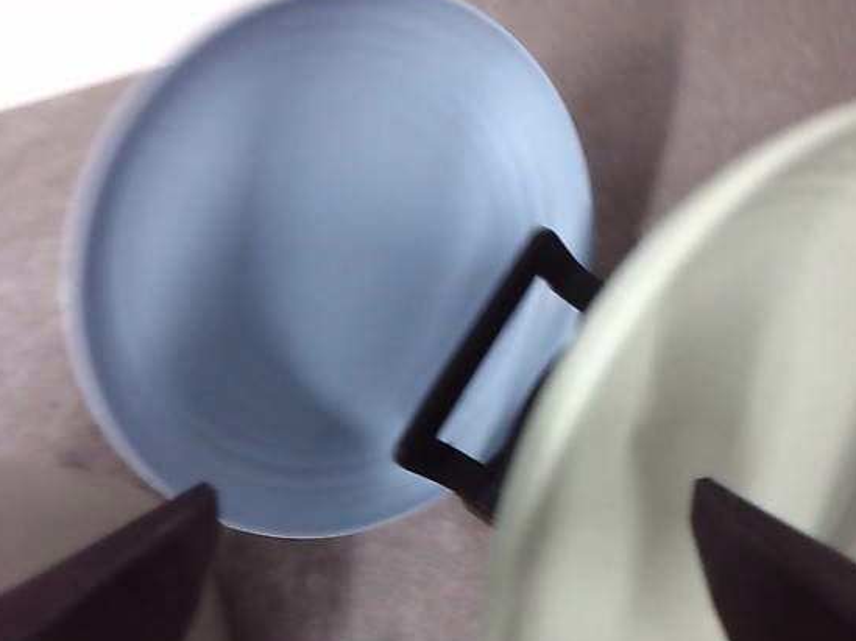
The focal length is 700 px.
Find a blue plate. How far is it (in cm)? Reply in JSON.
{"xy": [331, 261], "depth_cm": 26.8}
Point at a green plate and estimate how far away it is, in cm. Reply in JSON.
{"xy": [738, 400], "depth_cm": 17.1}
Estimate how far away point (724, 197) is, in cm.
13.2
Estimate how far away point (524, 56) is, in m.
0.258
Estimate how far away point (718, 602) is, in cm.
10.6
